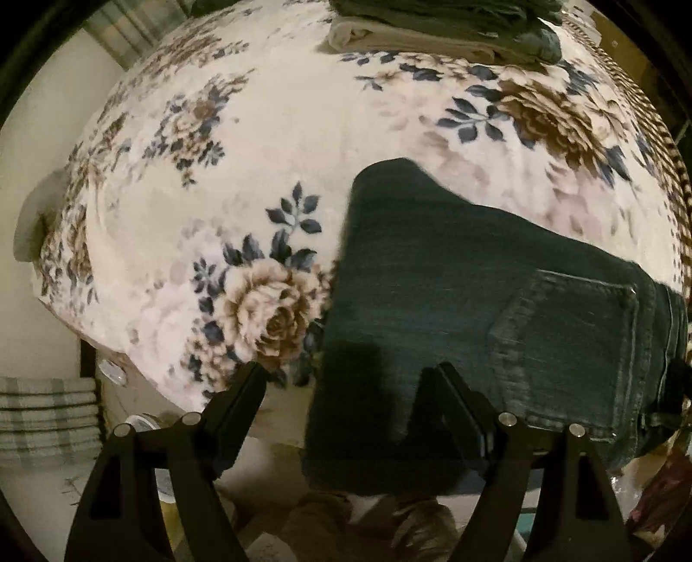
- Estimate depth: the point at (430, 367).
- That's 14.5 centimetres.
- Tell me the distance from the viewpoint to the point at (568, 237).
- 16.9 centimetres from the camera.
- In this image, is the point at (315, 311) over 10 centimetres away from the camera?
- Yes.
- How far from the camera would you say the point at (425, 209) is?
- It's roughly 17.7 centimetres from the lens.
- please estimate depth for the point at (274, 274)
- It's 22.6 centimetres away.
